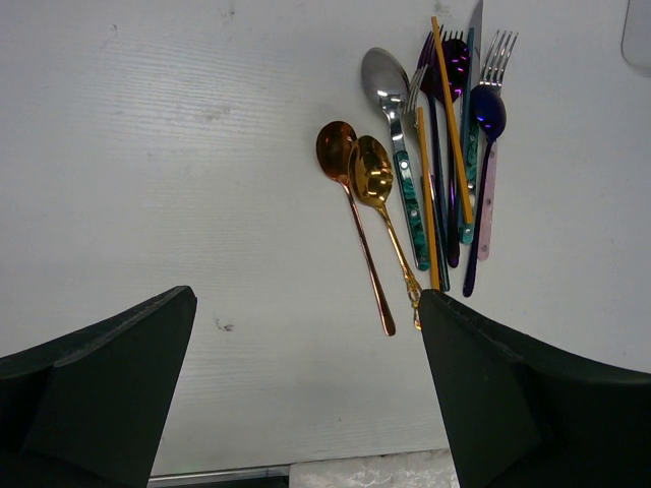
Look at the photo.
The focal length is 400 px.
With a gradient filter shading the upper part of the frame, which of the pink handle at x=489, y=195 or the dark blue spoon at x=486, y=106 receives heavier shading? Answer: the dark blue spoon
Would a small leftward step of the gripper, as seen by the wrist camera, shrink its side-to-side gap to the dark blue spoon at x=486, y=106? Answer: no
If the gripper was sweeping leftward in the camera view to line up with the teal handle at x=401, y=158 and stopped now, which describes its error, stopped short or overshot? Answer: overshot
